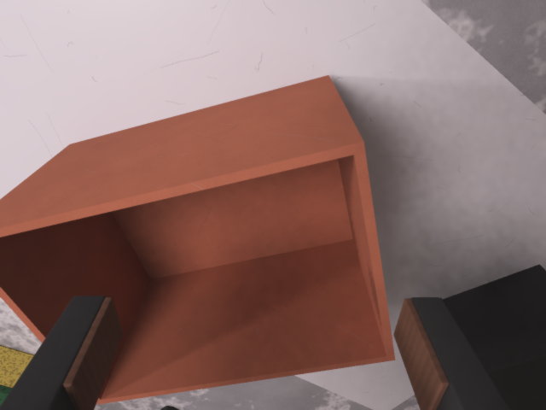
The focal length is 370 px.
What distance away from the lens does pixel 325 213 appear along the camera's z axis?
0.207m

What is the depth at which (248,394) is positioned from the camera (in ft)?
1.005

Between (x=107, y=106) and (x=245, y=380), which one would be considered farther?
(x=107, y=106)

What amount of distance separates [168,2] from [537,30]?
16.0 centimetres

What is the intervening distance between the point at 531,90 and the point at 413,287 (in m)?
0.131

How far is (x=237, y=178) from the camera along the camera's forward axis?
0.107 meters

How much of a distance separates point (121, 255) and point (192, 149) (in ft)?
0.352

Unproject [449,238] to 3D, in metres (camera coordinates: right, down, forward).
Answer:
(0.105, 0.020, 0.219)

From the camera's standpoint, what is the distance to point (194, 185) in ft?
0.356

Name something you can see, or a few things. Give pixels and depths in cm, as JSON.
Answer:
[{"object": "bin", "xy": [211, 249], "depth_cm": 22.2}]

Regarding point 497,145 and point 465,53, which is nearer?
point 465,53

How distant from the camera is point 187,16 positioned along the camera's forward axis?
159 mm

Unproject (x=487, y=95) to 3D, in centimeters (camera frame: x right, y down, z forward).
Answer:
(10.2, -5.2, 17.5)

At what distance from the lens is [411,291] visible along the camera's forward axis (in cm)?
24.2

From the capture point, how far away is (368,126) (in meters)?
0.184

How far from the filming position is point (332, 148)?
0.336ft

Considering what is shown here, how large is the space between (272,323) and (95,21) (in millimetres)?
159

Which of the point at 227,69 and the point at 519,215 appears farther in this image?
the point at 519,215
